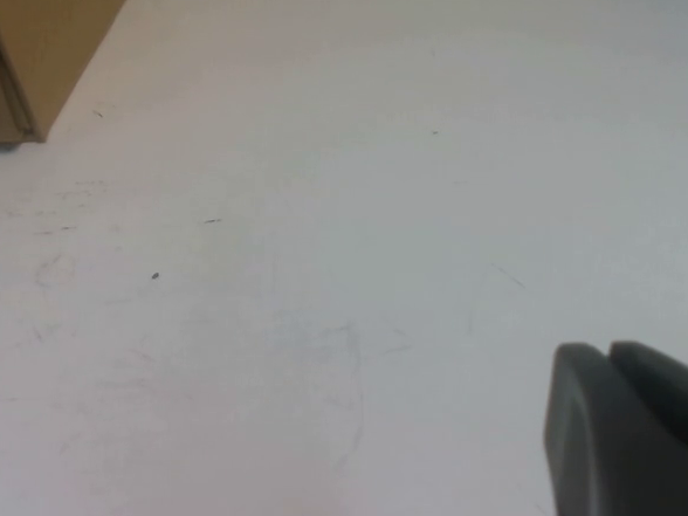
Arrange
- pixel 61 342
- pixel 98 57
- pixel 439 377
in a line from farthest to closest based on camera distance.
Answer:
pixel 98 57, pixel 61 342, pixel 439 377

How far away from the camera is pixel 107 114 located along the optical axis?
1.584 feet

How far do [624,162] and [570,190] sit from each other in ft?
0.134

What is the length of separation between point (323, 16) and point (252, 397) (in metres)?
0.397

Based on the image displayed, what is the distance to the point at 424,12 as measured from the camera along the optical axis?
578 mm

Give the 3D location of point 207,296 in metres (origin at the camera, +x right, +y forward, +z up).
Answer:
(-0.065, 0.333, -0.018)

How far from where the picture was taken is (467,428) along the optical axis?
266 mm

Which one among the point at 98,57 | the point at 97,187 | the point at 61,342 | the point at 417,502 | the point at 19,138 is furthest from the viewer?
the point at 98,57

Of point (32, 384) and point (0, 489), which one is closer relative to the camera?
point (0, 489)

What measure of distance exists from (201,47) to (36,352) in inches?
12.66

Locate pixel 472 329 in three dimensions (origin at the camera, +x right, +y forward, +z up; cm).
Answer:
(5.5, 30.5, -3.1)

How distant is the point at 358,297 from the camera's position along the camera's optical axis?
32.5 cm

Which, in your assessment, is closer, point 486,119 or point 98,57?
point 486,119

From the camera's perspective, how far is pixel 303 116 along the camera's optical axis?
1.512 feet

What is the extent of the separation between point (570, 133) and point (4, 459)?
1.108ft

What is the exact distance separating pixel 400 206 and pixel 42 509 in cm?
22.1

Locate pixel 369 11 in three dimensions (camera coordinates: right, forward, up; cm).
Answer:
(2.1, 58.9, 20.4)

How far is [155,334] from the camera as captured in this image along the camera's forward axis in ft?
1.040

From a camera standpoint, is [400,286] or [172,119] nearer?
[400,286]

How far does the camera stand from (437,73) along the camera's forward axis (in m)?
0.494

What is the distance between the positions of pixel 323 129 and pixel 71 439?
0.812 feet

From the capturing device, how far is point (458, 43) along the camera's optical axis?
1.729ft

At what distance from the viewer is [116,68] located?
540 mm
